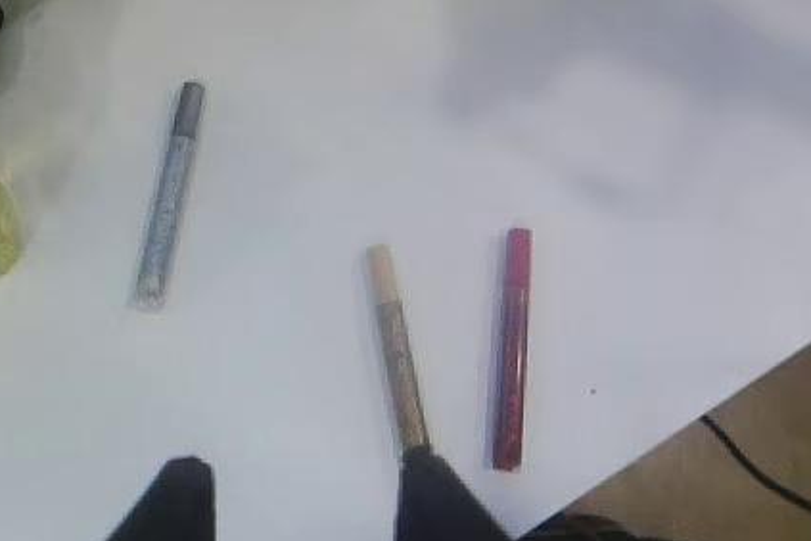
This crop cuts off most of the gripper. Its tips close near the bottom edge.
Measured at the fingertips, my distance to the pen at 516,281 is thirty-nine centimetres.
